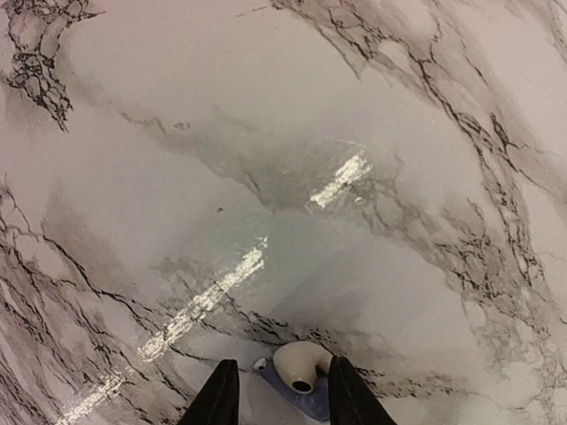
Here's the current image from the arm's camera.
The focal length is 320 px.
Question: What's the camera's distance to point (51, 187), in centimetres? Just the number.
Answer: 11.0

Question: Need depth of point (250, 46) from the camera. [centimetres] Just the number.
Answer: 11.0

Question: How far off is point (428, 200) from whoever took this picture, in centimetres? Just the number.
Answer: 10.6

Question: Camera-to-point (403, 151) range, in centimetres? Just the number.
Answer: 10.7

Question: Distance of point (308, 305) relative to point (277, 388), in centimetres? Just the number.
Answer: 3.1

Question: Work out how far point (308, 305) is from the camera's viewpoint. [centimetres] Just the number.
Answer: 10.6

